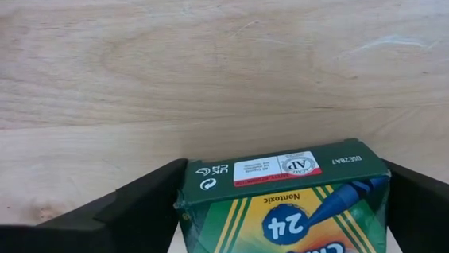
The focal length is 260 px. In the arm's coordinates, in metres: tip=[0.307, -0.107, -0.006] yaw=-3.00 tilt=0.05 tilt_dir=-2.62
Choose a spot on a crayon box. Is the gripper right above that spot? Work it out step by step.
Crayon box: pixel (282, 211)
Spot straight below the gripper: (280, 170)
Offset right in the image ≈ -0.003 m
Offset up in the image ≈ -0.001 m
Image right, in the arm's axes = (cos(yaw), sin(yaw)) = (cos(-3.00), sin(-3.00)) = (-0.990, -0.141)
Image up, in the arm's axes = (-sin(yaw), cos(yaw)) = (0.141, -0.990)
Move = offset right * image right + offset up * image up = -0.003 * (-0.990, -0.141) + (-0.001) * (0.141, -0.990) = (0.003, 0.001) m
Target = tip + move = (0.307, -0.107) + (0.003, 0.001) = (0.310, -0.106) m
Length of the move = sqrt(0.003^2 + 0.001^2) = 0.003 m
Lined up (within 0.02 m)? 0.003 < 0.02, so yes
